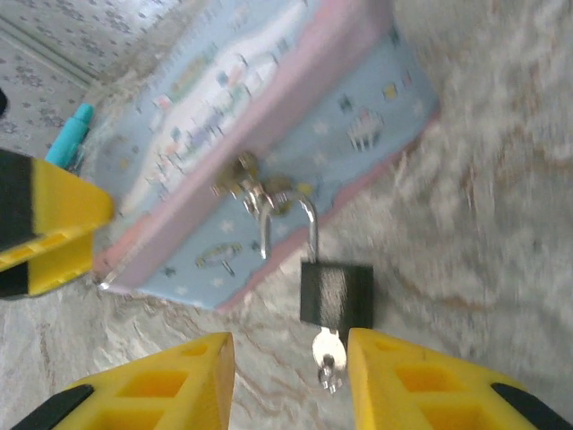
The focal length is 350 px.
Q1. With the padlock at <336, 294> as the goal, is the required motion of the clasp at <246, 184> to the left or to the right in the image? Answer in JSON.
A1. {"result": "right"}

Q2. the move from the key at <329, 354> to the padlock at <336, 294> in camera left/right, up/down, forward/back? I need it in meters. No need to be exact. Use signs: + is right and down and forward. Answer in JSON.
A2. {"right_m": 0.00, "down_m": -0.03, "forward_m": -0.01}

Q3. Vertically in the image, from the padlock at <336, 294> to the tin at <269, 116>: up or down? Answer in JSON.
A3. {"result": "up"}

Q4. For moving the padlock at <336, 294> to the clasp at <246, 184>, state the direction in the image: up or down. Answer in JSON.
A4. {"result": "up"}

